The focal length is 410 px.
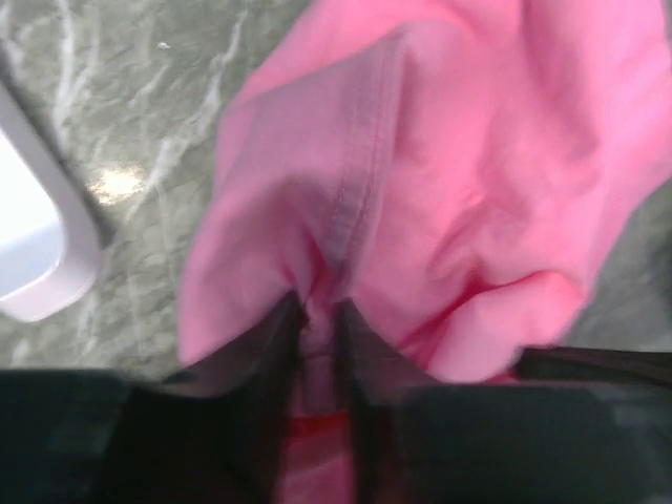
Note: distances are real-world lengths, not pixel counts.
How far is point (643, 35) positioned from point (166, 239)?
0.703 ft

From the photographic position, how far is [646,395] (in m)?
0.033

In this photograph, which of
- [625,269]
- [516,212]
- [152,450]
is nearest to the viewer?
[152,450]

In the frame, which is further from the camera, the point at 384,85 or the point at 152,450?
the point at 384,85

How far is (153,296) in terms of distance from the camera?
0.147 metres

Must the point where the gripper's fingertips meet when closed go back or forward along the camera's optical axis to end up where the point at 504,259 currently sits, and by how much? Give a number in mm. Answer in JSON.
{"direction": "forward", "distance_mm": 23}

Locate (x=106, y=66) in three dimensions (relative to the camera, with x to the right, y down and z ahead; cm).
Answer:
(-7.3, -6.0, 13.0)

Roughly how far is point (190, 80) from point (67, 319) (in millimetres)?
92

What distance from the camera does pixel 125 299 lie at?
14.5 cm

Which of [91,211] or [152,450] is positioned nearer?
[152,450]

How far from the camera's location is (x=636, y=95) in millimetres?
179

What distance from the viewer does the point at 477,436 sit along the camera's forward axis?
0.115ft

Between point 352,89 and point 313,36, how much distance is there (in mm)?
25

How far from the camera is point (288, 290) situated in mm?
139

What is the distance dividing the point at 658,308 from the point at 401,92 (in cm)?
18.8

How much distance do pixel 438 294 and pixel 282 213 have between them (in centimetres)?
7.6

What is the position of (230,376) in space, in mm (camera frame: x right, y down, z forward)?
(-20, 23, 78)

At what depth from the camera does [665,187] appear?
20.3 centimetres

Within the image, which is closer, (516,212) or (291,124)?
(291,124)

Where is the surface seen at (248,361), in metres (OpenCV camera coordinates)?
(-0.019, 0.023, 0.089)

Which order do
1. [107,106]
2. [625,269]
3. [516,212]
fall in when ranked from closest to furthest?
[107,106]
[516,212]
[625,269]

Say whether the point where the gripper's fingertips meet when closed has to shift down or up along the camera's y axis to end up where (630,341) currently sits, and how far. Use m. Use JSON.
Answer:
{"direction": "down", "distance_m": 0.029}

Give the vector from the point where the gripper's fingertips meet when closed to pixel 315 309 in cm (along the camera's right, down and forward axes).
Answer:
(0.0, 0.0, -1.3)

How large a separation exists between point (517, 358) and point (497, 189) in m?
0.072

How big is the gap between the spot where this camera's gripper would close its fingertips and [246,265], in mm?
29

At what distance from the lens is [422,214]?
0.542ft

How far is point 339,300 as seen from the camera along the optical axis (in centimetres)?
13.8
